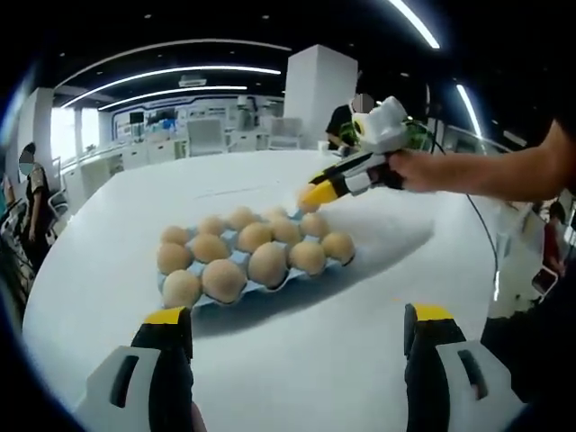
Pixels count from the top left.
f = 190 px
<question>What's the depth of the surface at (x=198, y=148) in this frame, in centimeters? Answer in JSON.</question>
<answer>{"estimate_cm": 176.0}</answer>
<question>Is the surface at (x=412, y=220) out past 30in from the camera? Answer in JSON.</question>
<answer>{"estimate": false}</answer>
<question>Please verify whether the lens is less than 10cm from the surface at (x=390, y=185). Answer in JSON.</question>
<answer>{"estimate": false}</answer>
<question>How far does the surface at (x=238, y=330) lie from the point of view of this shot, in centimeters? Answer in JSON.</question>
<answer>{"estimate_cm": 15.9}</answer>
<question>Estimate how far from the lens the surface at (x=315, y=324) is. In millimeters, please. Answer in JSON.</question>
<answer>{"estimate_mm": 174}</answer>
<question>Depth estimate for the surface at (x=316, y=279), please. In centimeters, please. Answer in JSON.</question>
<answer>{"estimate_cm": 23.2}</answer>
